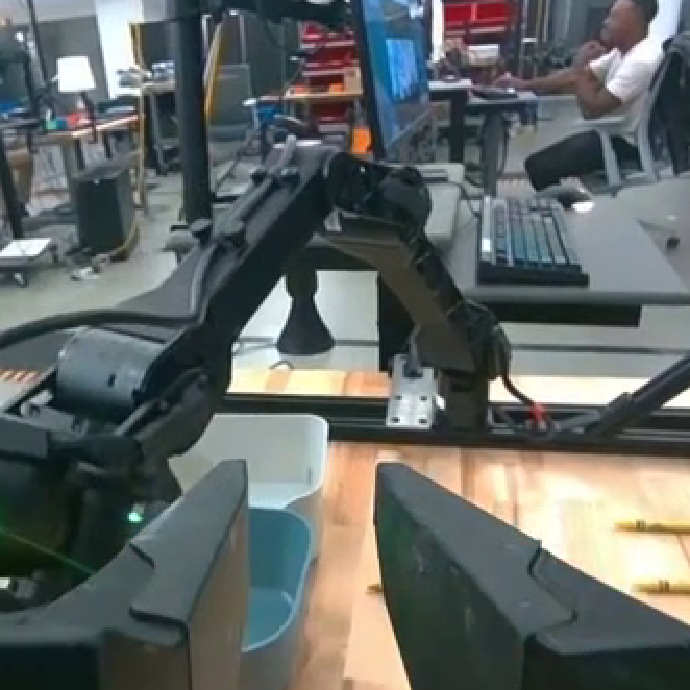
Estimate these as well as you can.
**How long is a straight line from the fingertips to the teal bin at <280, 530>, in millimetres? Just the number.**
446

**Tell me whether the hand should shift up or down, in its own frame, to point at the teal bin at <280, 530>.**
down

